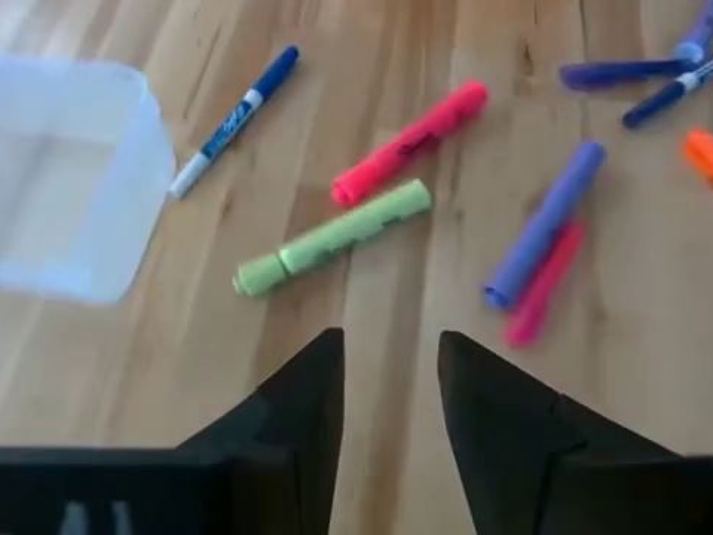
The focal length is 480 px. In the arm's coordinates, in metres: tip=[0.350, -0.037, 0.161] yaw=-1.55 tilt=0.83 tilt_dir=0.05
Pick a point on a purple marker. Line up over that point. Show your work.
Purple marker: at (526, 253)
Going straight down, the gripper lands at: (388, 447)
Error right in the image ≈ 0.079 m
Error up in the image ≈ 0.098 m
Image right, in the arm's axes = (cos(yaw), sin(yaw)) = (cos(-1.55), sin(-1.55)) = (0.021, -1.000)
Image up, in the arm's axes = (-sin(yaw), cos(yaw)) = (1.000, 0.021)
Move = error right · image right + error up · image up = 0.079 · (0.021, -1.000) + 0.098 · (1.000, 0.021) = (0.100, -0.077) m
New position = tip + move = (0.350, -0.037) + (0.100, -0.077) = (0.450, -0.114) m
Distance to move = √(0.100² + (-0.077)²) = 0.126 m
Lined up before moving (within 0.02 m)? 0.126 ≥ 0.02, so no
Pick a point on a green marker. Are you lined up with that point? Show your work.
Green marker: at (315, 247)
Going straight down, the gripper lands at: (388, 447)
Error right in the image ≈ -0.039 m
Error up in the image ≈ 0.105 m
Image right, in the arm's axes = (cos(yaw), sin(yaw)) = (cos(-1.55), sin(-1.55)) = (0.021, -1.000)
Image up, in the arm's axes = (-sin(yaw), cos(yaw)) = (1.000, 0.021)
Move = error right · image right + error up · image up = -0.039 · (0.021, -1.000) + 0.105 · (1.000, 0.021) = (0.104, 0.041) m
New position = tip + move = (0.350, -0.037) + (0.104, 0.041) = (0.454, 0.004) m
Distance to move = √(0.104² + 0.041²) = 0.112 m
Lined up (within 0.02 m)? 0.112 ≥ 0.02, so no
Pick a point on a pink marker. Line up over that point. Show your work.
Pink marker: at (361, 179)
Going straight down, the gripper lands at: (388, 447)
Error right in the image ≈ -0.012 m
Error up in the image ≈ 0.150 m
Image right, in the arm's axes = (cos(yaw), sin(yaw)) = (cos(-1.55), sin(-1.55)) = (0.021, -1.000)
Image up, in the arm's axes = (-sin(yaw), cos(yaw)) = (1.000, 0.021)
Move = error right · image right + error up · image up = -0.012 · (0.021, -1.000) + 0.150 · (1.000, 0.021) = (0.150, 0.015) m
New position = tip + move = (0.350, -0.037) + (0.150, 0.015) = (0.500, -0.022) m
Distance to move = √(0.150² + 0.015²) = 0.151 m
Lined up before moving (within 0.02 m)? 0.151 ≥ 0.02, so no
